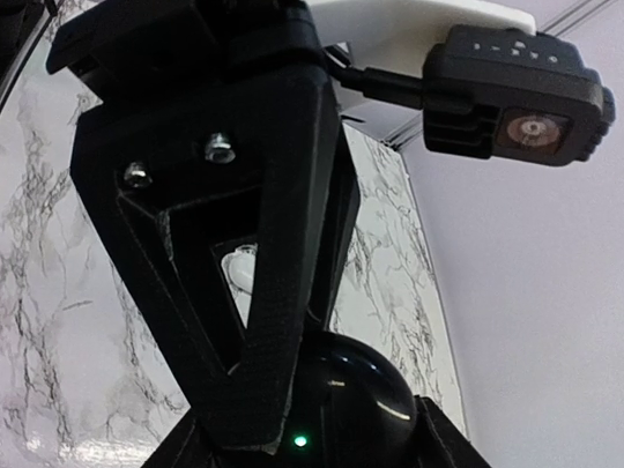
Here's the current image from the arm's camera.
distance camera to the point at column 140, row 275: 0.082 m.
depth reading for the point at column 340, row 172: 0.117 m.
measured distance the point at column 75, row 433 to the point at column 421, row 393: 0.462 m.
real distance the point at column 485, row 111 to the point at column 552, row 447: 0.638 m.
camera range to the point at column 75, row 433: 0.246 m.
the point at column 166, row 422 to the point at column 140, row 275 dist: 0.283 m.
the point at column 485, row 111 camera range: 0.093 m.
